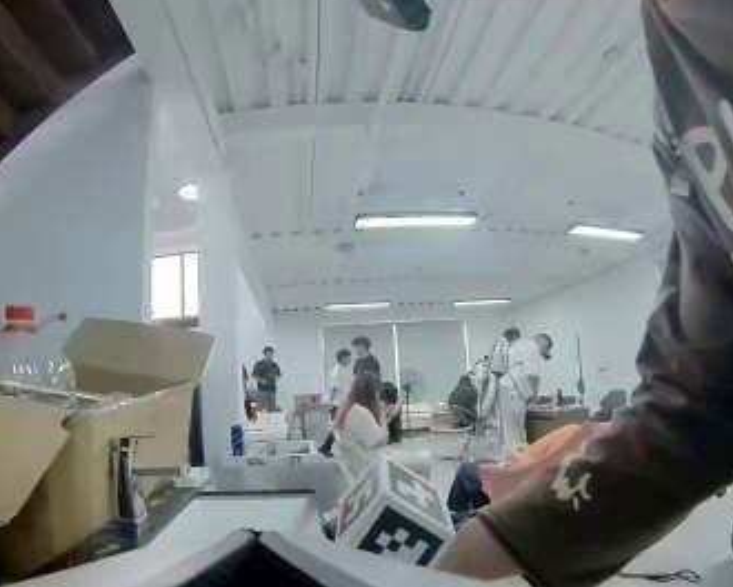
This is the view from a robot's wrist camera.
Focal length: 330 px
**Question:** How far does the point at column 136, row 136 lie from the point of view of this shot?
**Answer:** Depth: 129.4 cm.

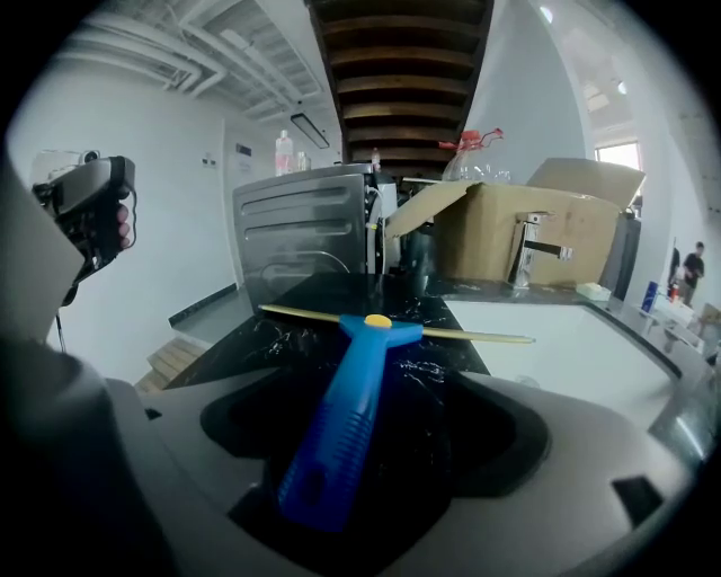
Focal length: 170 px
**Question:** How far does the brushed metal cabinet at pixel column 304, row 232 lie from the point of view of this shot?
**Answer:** Depth: 52.1 cm.

